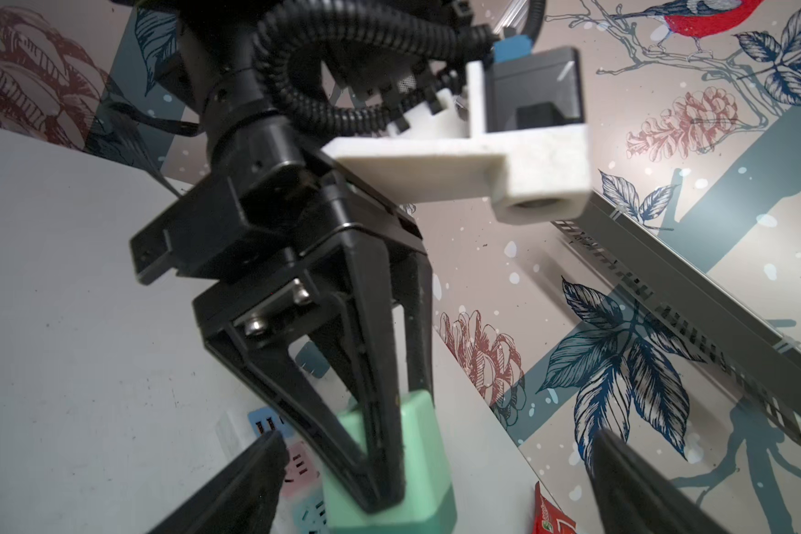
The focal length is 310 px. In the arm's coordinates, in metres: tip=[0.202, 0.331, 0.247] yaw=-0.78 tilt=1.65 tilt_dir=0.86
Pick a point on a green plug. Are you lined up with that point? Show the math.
Green plug: at (419, 521)
Going straight down, the gripper lands at: (411, 466)
Gap right in the picture ~ 0.010 m
Gap up in the picture ~ -0.007 m
Picture right, in the arm's axes = (cos(yaw), sin(yaw)) = (cos(-0.78), sin(-0.78)) = (0.711, -0.703)
Picture up, in the arm's axes = (-sin(yaw), cos(yaw)) = (0.703, 0.711)
Move = gap right * picture right + gap up * picture up = 0.010 * (0.711, -0.703) + (-0.007) * (0.703, 0.711) = (0.002, -0.012) m
Target = tip + move = (0.202, 0.331) + (0.002, -0.012) = (0.204, 0.319) m
Distance to move = sqrt(0.002**2 + (-0.012)**2) = 0.012 m
Lined up (within 0.02 m)? 0.012 < 0.02, so yes
